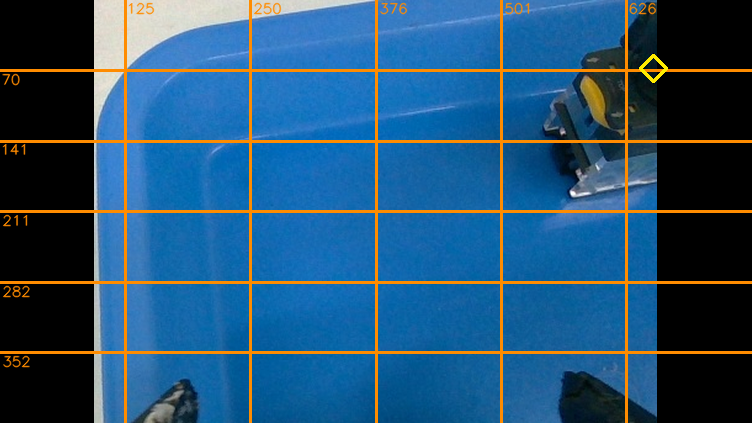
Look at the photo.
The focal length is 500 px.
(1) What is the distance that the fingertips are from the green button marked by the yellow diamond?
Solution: 10.6 centimetres.
